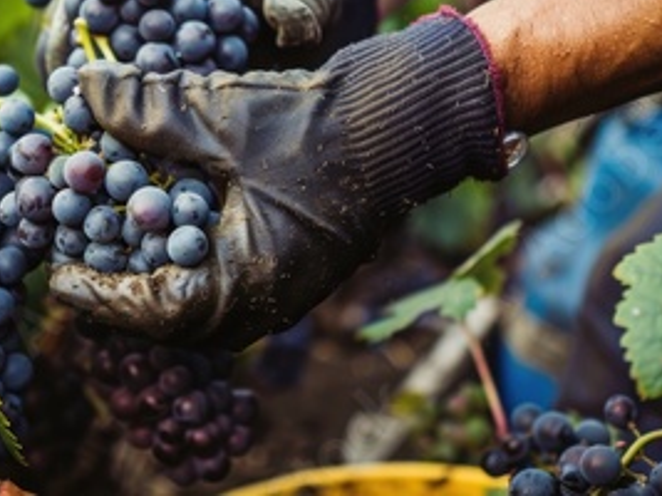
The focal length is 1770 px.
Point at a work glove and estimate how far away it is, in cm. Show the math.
Position in the image: (293, 174)
Edge pixels: (60, 298), (492, 65)
Size in pixels = √((492 − 60)² + (298 − 65)²) = 491 px
Real size ≈ 18.5 cm
Distance = focal length × real size / size in pixels = 1770 × 18.5 / 491 = 66.7 cm
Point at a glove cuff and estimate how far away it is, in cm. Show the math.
Position in the image: (420, 110)
Edge pixels: (402, 212), (442, 8)
Size in pixels = √((442 − 402)² + (212 − 8)²) = 208 px
Real size ≈ 8.0 cm
Distance = focal length × real size / size in pixels = 1770 × 8.0 / 208 = 68.1 cm
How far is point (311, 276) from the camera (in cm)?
67.4
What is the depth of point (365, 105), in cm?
67.5
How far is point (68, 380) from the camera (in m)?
0.845
